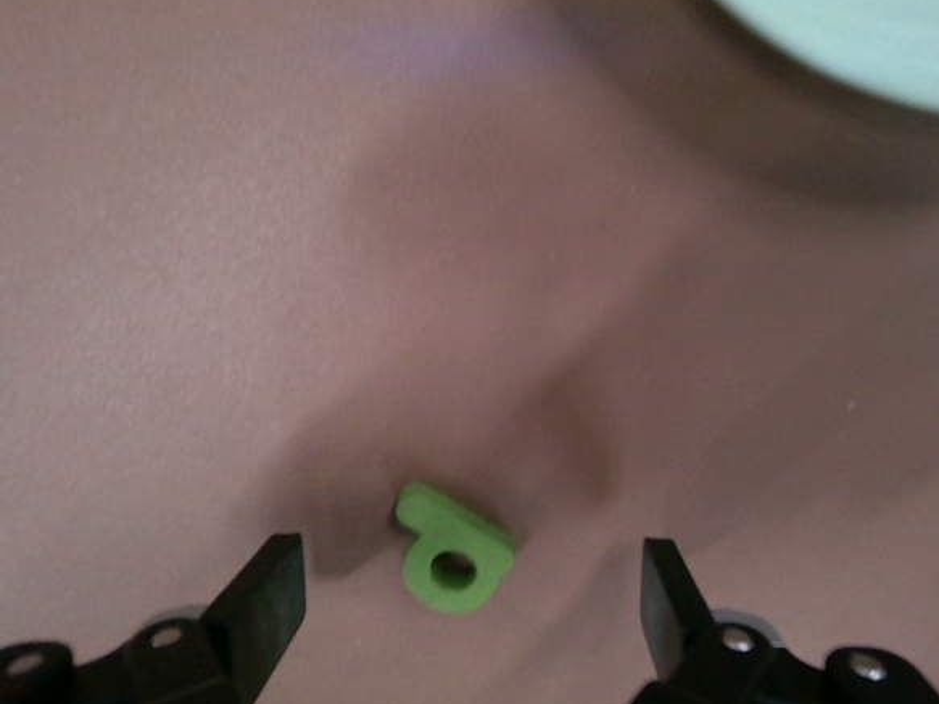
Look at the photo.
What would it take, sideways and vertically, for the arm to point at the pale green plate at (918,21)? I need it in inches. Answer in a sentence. Aligning the claw with the pale green plate in the gripper's own frame takes 3.7 inches to the right and 5.0 inches up.
